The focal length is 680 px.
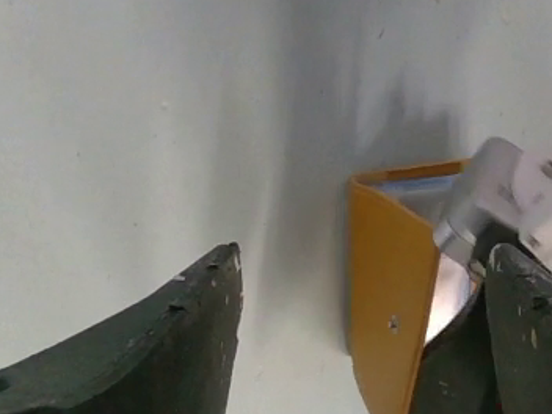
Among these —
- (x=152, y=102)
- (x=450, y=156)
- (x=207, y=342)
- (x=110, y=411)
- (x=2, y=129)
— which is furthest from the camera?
(x=450, y=156)

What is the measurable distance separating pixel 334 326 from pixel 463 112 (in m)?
0.133

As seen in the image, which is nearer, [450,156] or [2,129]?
[2,129]

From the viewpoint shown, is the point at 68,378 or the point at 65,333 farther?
the point at 65,333

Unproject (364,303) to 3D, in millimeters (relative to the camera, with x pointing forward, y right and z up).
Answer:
(325, 44, -46)

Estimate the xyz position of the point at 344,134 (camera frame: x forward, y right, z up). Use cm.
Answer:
(31.7, 3.3, 3.5)

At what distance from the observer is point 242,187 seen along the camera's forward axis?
11.69 inches

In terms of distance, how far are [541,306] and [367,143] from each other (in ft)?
0.751

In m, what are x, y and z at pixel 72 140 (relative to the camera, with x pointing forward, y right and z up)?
(0.255, -0.072, 0.025)

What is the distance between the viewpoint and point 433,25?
328mm

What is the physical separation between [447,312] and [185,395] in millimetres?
198

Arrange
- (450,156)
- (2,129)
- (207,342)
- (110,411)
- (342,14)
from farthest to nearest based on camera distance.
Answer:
(450,156), (342,14), (2,129), (207,342), (110,411)

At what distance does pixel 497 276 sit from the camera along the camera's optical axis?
0.130 meters

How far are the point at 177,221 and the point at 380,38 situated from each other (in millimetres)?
127

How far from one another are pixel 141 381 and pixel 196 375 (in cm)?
2.7

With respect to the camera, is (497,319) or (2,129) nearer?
(497,319)

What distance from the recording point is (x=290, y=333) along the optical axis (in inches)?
13.12

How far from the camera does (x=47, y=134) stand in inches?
9.87

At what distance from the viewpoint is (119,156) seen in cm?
26.6

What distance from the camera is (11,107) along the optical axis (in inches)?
9.55

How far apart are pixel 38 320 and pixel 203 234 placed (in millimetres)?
70

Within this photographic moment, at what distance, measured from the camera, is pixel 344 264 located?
0.339 m

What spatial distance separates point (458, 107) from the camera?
35.3cm
